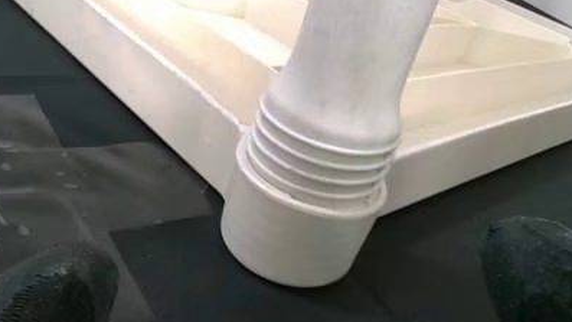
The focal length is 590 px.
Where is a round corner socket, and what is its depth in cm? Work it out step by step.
Pixel: (293, 243)
Opposite edges: (226, 200), (363, 243)
Span in the image = sqrt((363 - 226)^2 + (243 - 200)^2) = 144 px
Physical span ≈ 5.2 cm
Depth = focal length * physical span / span in the image = 590 * 5.2 / 144 = 21.3 cm
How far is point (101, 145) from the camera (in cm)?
26.2
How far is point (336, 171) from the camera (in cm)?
18.6
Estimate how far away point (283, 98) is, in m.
0.185
